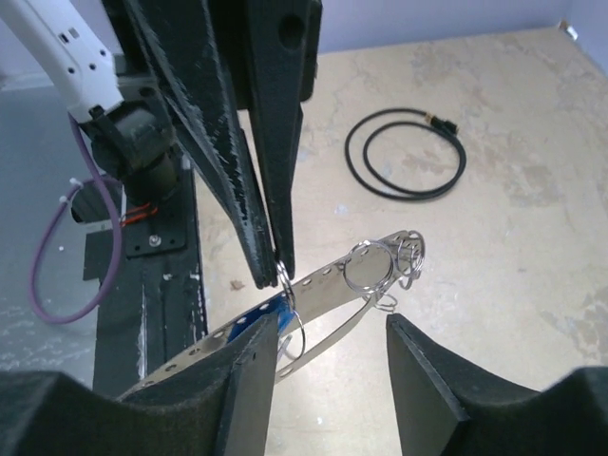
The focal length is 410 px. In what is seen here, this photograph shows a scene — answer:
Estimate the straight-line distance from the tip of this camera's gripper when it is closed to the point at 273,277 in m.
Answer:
0.02

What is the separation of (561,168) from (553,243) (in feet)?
0.45

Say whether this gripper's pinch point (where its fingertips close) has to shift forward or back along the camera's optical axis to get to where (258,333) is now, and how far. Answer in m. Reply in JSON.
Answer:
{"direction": "back", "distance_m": 0.033}

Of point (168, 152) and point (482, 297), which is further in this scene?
point (168, 152)

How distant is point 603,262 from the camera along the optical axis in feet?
1.56

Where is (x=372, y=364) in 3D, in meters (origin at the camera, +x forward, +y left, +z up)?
(0.422, -0.072, -0.142)

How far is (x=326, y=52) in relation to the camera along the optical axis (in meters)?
0.74

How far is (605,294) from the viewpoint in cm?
45.2

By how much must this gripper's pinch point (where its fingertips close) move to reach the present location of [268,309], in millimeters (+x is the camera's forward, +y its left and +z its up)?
(8, 24, -2)

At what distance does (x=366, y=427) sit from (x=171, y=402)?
1.224 feet

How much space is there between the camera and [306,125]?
2.051 ft

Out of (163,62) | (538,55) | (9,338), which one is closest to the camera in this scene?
(163,62)

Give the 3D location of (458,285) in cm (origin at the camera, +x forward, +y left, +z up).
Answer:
(46.6, -18.0, -6.7)

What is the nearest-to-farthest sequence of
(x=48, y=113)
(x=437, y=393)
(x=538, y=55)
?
(x=437, y=393), (x=48, y=113), (x=538, y=55)

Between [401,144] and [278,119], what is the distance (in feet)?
1.64

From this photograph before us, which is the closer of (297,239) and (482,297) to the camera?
(482,297)

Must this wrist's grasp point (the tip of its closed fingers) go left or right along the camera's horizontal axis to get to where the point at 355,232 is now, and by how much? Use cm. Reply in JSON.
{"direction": "right", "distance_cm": 5.5}

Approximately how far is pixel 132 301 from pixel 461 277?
374 mm

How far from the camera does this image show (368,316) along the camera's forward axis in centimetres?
45.1

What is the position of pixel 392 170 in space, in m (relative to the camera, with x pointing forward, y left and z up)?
(0.568, -0.124, 0.080)

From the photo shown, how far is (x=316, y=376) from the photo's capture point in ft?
1.38

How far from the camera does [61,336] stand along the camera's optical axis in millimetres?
449

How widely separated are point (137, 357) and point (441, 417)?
0.42 meters

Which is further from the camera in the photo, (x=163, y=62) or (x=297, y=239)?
(x=297, y=239)

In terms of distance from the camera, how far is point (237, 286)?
18.92 inches

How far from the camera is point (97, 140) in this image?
44.0 cm

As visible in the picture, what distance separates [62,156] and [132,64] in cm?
50.9
